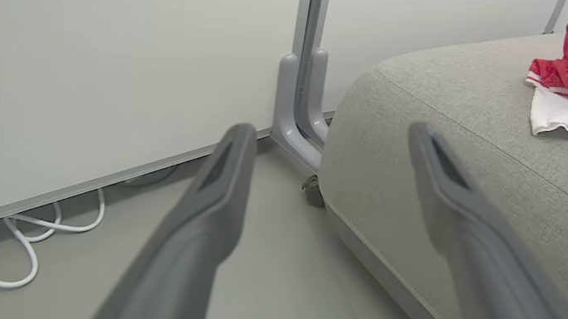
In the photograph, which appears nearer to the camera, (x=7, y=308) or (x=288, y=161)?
(x=7, y=308)

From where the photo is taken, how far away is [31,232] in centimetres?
69.1

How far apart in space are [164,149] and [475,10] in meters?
0.88

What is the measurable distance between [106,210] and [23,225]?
115 mm

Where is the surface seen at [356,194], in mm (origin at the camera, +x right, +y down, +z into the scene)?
(101, 49, 565)

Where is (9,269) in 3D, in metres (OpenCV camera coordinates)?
(-0.380, 0.151, 0.643)

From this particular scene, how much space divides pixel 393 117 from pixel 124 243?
0.47 meters

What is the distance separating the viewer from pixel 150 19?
584 millimetres

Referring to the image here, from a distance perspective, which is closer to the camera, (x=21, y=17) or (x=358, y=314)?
(x=21, y=17)

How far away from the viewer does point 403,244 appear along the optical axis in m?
0.50

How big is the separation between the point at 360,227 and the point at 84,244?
42.4cm

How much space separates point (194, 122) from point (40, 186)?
0.773ft

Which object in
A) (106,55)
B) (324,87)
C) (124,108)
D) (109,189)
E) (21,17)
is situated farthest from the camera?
(324,87)

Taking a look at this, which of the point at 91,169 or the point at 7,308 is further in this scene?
the point at 91,169

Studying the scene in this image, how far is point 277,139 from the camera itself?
85.9 centimetres

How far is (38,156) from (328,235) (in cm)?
46.0

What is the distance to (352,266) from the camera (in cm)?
69.6

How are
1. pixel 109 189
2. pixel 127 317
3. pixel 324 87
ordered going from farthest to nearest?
1. pixel 324 87
2. pixel 109 189
3. pixel 127 317

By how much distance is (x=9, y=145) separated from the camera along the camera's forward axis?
0.58m

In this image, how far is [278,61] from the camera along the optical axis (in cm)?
76.2

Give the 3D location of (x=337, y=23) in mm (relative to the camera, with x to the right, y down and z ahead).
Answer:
(109, -275, 796)

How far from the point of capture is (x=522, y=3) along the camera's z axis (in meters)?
1.14

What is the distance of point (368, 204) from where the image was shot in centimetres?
54.6
